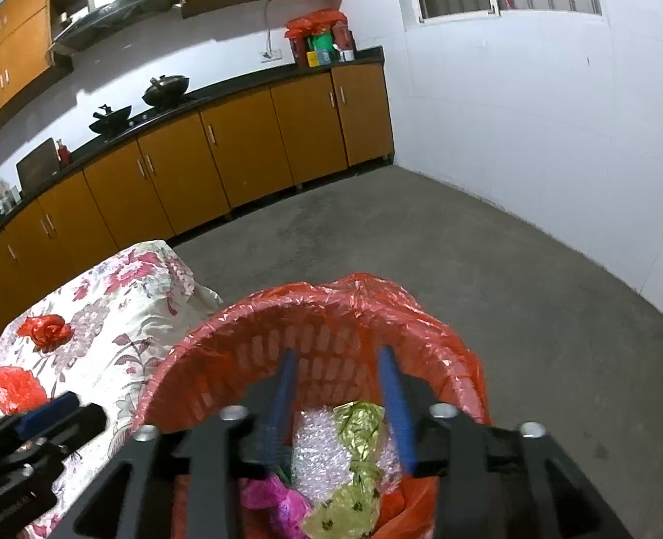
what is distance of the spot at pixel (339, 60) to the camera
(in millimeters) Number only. 1722
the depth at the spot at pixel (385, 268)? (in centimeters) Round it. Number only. 113
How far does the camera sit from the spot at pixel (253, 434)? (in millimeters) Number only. 73
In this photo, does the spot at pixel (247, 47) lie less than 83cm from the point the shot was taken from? No.
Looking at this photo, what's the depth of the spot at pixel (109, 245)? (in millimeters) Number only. 1448
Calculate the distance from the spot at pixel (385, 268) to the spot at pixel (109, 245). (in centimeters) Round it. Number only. 159
